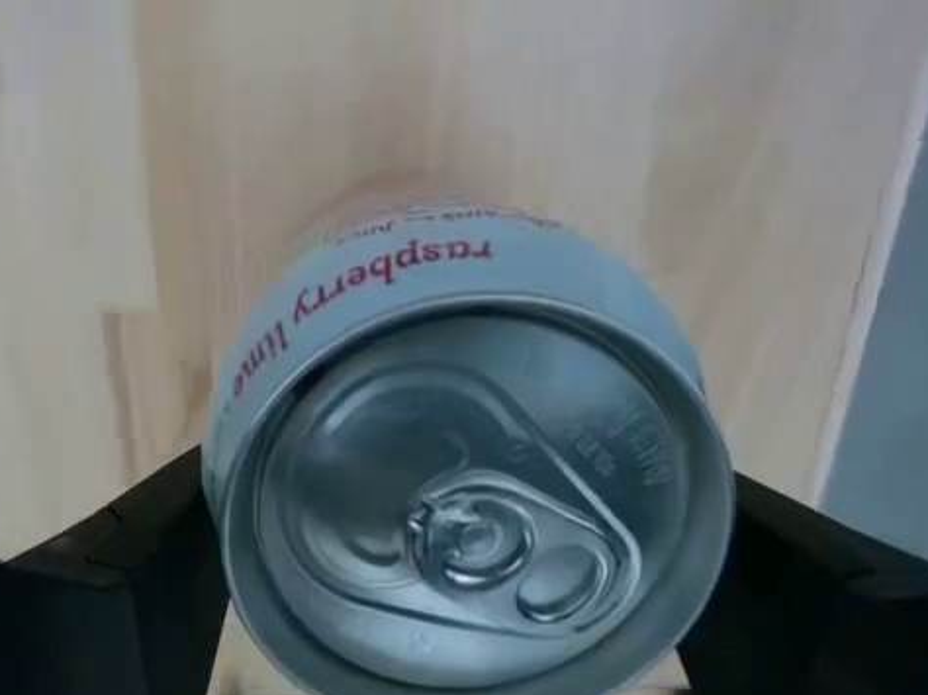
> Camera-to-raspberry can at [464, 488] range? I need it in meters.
0.075
